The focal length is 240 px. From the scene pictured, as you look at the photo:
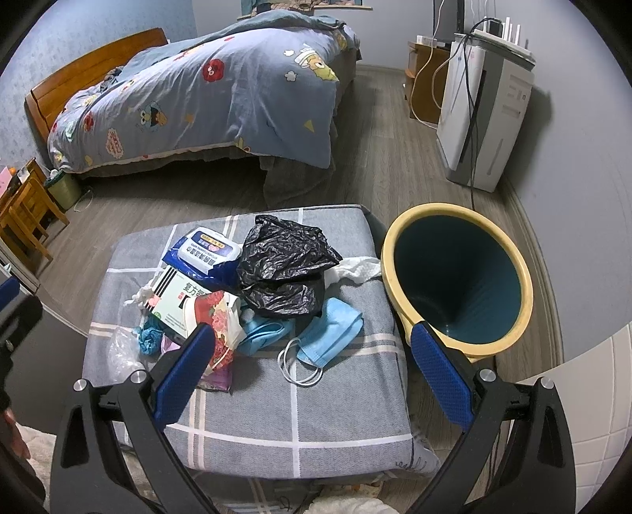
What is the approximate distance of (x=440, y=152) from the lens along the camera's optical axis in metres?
0.933

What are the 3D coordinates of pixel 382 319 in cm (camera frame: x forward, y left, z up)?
(28.9, -8.8, -7.6)

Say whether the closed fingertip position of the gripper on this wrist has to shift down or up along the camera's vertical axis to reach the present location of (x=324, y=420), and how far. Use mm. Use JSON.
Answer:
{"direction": "down", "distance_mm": 144}

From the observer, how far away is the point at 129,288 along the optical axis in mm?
345

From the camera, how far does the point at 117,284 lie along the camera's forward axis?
347 millimetres

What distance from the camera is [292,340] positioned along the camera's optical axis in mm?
267

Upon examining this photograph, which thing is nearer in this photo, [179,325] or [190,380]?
[190,380]

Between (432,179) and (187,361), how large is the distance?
0.985 metres

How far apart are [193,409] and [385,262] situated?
313 mm

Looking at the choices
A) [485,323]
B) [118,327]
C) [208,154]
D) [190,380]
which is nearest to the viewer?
[190,380]

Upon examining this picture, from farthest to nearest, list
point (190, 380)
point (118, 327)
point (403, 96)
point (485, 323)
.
point (403, 96) → point (485, 323) → point (118, 327) → point (190, 380)

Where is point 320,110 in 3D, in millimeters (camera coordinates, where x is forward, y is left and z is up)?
(511, -19, 361)

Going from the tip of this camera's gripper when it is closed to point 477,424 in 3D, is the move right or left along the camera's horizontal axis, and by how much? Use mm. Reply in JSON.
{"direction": "right", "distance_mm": 45}

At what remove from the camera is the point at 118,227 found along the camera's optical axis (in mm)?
787

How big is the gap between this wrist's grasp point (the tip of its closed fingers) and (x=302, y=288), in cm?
14.2

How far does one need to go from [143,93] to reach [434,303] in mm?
1145

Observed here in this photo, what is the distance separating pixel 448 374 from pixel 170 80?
916 millimetres

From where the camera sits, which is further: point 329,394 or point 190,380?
point 329,394

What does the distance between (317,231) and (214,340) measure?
0.765ft

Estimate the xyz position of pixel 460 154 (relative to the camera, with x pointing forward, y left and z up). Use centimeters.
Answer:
(72.9, -55.6, 39.1)

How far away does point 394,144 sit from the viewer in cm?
100.2

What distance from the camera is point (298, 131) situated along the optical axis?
0.558m

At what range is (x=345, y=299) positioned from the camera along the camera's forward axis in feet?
1.030

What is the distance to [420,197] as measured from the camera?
2.542 ft

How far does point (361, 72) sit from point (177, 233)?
272.4cm

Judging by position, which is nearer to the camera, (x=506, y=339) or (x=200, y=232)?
(x=506, y=339)

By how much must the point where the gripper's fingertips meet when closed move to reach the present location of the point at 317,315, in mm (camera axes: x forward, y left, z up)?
(130, -5, -25)
